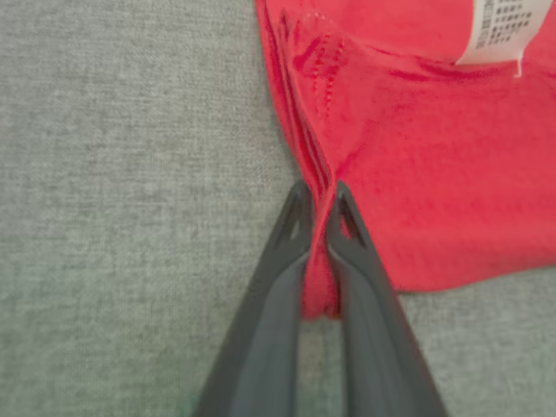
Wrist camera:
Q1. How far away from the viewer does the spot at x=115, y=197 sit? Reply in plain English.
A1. In this image, the depth of the spot at x=115, y=197 is roughly 9.6 cm.

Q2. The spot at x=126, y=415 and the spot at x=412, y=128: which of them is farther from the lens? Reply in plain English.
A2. In this photo, of the spot at x=126, y=415 and the spot at x=412, y=128, the more distant one is the spot at x=412, y=128.

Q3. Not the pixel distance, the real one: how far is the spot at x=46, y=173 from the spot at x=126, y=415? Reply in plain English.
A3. The vector from the spot at x=46, y=173 to the spot at x=126, y=415 has a length of 5.9 cm.

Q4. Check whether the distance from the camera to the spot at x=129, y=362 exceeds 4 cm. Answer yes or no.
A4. yes

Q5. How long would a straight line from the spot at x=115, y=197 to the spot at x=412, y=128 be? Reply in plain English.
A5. The spot at x=115, y=197 and the spot at x=412, y=128 sit about 8.6 cm from each other.

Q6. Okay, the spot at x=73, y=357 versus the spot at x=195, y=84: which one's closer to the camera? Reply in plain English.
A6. Looking at the spot at x=73, y=357 and the spot at x=195, y=84, the camera sits closer to the spot at x=73, y=357.

